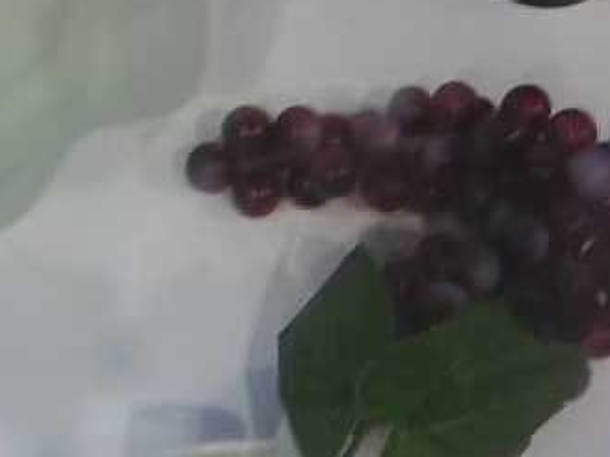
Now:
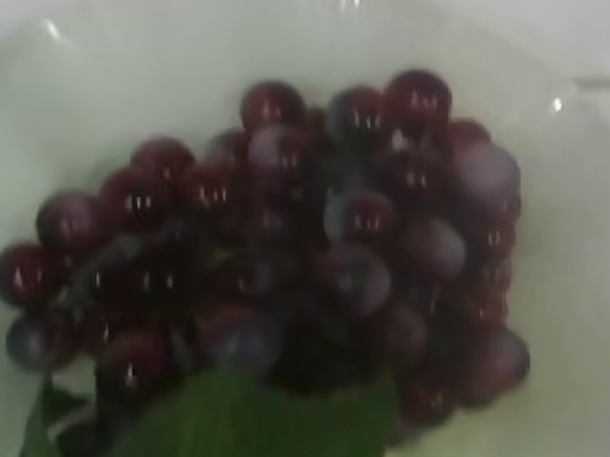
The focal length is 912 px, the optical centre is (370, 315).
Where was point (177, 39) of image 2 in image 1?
out of view
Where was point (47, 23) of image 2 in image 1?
out of view
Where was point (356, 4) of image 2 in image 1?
out of view
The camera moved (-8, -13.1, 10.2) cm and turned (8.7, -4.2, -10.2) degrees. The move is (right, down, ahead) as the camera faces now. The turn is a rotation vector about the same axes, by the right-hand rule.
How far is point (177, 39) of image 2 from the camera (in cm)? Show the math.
Same point in image 1: out of view, so can't triangulate
Depth by eye ≈ 28.8 cm
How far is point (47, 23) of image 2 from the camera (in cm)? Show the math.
Same point in image 1: out of view, so can't triangulate
Depth by eye ≈ 28.3 cm
